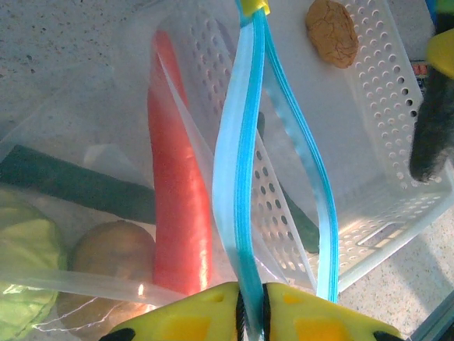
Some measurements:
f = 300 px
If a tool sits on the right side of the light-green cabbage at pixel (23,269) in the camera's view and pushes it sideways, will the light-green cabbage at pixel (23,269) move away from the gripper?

yes

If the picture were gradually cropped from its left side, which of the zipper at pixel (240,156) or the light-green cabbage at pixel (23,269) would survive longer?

the zipper

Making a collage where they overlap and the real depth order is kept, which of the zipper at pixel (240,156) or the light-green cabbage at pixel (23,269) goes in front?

the zipper

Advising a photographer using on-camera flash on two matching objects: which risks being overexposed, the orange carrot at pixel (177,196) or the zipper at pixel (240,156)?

the zipper

